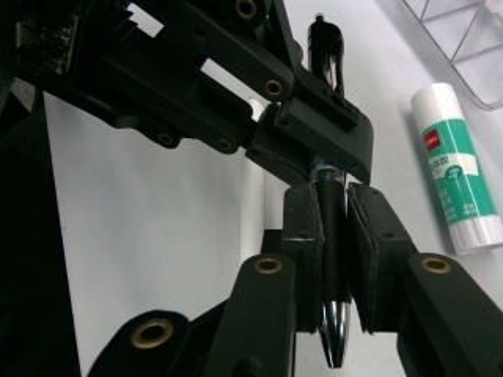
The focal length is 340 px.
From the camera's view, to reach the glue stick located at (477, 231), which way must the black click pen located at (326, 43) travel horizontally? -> Right
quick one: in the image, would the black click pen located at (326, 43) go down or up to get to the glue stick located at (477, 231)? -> Down
